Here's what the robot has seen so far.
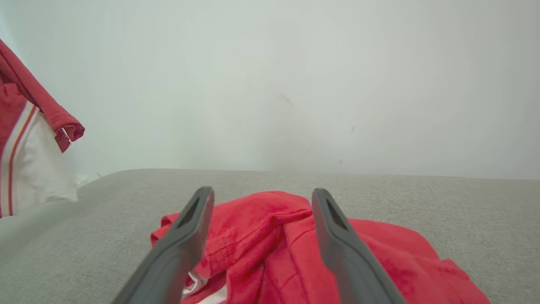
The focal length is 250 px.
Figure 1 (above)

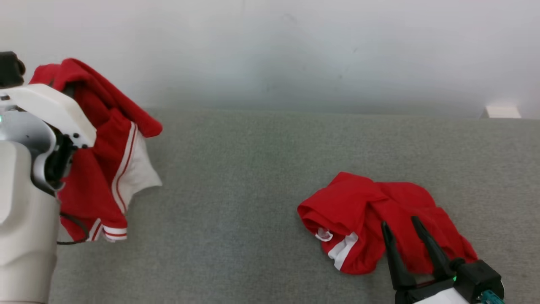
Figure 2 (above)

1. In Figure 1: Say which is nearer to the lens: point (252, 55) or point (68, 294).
point (68, 294)
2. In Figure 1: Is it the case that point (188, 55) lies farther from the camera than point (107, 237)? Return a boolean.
true
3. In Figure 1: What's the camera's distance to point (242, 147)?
747 mm
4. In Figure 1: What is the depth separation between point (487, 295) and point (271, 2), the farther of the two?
420 mm
